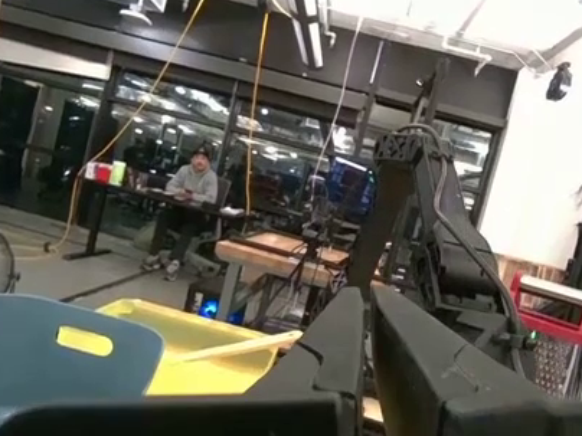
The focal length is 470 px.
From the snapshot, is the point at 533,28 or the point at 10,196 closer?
the point at 533,28

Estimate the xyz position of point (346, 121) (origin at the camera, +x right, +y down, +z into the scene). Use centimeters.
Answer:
(54.8, -94.0, 453.6)

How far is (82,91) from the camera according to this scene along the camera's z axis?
4841mm

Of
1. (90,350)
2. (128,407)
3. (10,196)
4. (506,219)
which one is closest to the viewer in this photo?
(128,407)

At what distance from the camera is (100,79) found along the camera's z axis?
4819 mm

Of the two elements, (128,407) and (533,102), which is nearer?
(128,407)

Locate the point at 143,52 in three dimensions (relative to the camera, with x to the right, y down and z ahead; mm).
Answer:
(-1454, -1645, 4777)

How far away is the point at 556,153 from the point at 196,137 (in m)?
3.42

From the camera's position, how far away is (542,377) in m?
0.63

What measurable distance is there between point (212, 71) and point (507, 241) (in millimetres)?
3297

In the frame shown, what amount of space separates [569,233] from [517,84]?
1518mm

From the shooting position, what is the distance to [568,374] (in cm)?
60.8

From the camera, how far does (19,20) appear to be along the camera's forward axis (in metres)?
4.91

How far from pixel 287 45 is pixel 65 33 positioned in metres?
2.23

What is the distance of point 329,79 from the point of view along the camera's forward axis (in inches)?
179.30

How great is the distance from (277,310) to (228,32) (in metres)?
2.98

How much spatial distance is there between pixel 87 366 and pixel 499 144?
14.884 feet

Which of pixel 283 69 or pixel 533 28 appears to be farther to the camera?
pixel 283 69

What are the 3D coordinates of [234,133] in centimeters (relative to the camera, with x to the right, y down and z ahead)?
(-55.0, -83.8, 468.5)

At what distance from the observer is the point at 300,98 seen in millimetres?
4601

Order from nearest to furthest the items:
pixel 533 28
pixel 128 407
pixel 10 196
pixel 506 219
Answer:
1. pixel 128 407
2. pixel 533 28
3. pixel 506 219
4. pixel 10 196

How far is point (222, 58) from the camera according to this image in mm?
4683

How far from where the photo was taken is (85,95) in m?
4.84
